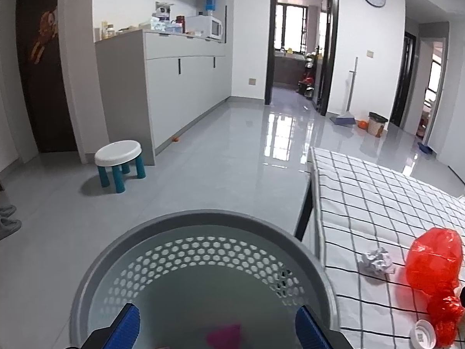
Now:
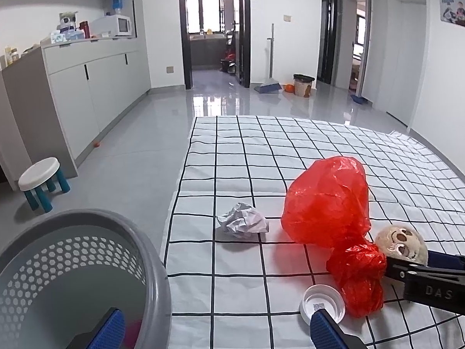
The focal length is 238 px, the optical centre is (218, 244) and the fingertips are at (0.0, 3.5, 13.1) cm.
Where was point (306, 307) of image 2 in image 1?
[415, 335]
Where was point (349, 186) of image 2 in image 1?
[456, 254]
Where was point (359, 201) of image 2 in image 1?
[458, 266]
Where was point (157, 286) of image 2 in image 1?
[334, 305]
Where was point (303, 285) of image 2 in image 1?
[412, 319]
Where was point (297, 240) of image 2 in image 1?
[411, 285]
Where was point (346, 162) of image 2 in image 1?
[454, 235]
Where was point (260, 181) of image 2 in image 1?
[380, 228]
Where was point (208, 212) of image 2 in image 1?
[349, 247]
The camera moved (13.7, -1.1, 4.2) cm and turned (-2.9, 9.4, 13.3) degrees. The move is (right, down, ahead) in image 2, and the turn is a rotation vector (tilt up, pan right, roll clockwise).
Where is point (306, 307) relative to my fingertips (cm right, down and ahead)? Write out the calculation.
In image 1: (415, 335)
Lens distortion: too large to triangulate
Depth ~ 19.2 cm
Right of the camera ~ 7.7 cm
Down from the camera ~ 5.6 cm
Offset = (right, down, depth) - fingertips = (7.7, 5.6, 19.2) - (0.0, 3.5, 13.1) = (7.7, 2.1, 6.1) cm
If I closed now, would that point be between the fingertips? no
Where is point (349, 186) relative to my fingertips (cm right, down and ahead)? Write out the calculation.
In image 1: (456, 254)
Lens distortion: too large to triangulate
Depth ~ 18.1 cm
Right of the camera ~ 11.5 cm
Down from the camera ~ -5.1 cm
Offset = (right, down, depth) - fingertips = (11.5, -5.1, 18.1) - (0.0, 3.5, 13.1) = (11.5, -8.6, 5.0) cm
If I closed now, would that point be between the fingertips? no
